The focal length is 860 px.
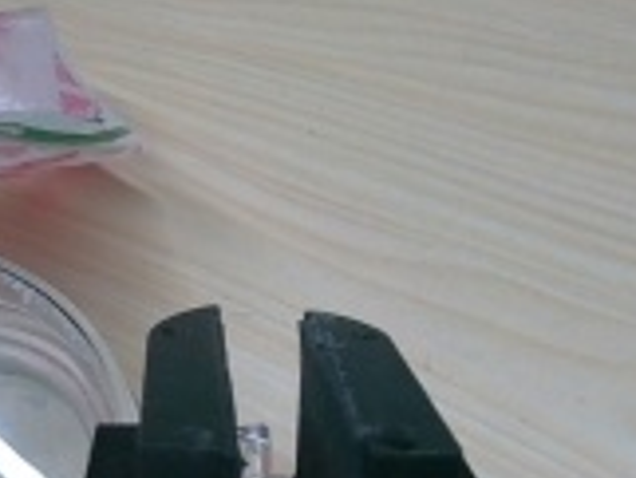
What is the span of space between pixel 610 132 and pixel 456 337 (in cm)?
9.7

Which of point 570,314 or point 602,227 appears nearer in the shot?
point 570,314

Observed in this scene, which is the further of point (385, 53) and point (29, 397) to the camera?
point (385, 53)

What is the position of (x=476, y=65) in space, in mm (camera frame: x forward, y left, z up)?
(326, -55, 61)

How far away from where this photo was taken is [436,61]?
329 mm

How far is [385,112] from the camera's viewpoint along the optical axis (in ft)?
1.024

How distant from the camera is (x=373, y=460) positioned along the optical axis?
2.95 inches

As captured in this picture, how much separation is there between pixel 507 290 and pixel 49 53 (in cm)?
15.2

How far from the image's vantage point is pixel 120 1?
37.7 centimetres

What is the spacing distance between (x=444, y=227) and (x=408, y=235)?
11mm

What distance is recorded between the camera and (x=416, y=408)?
83mm

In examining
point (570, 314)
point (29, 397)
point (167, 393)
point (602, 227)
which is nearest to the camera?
point (167, 393)

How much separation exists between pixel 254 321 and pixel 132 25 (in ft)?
0.556

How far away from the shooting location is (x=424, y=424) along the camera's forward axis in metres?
0.080

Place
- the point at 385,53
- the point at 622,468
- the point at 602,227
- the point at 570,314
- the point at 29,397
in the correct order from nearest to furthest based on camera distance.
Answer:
the point at 29,397 < the point at 622,468 < the point at 570,314 < the point at 602,227 < the point at 385,53

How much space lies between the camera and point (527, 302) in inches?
9.93

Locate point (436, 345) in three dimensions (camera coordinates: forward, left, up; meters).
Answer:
(0.243, -0.032, -0.030)

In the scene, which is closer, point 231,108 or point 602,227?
point 602,227

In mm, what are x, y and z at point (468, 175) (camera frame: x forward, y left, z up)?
(288, -47, 19)

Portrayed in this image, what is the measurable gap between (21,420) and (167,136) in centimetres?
19.9

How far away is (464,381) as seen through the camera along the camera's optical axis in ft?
0.772

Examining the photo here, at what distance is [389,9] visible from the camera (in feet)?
1.158

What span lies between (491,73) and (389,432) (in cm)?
26.0
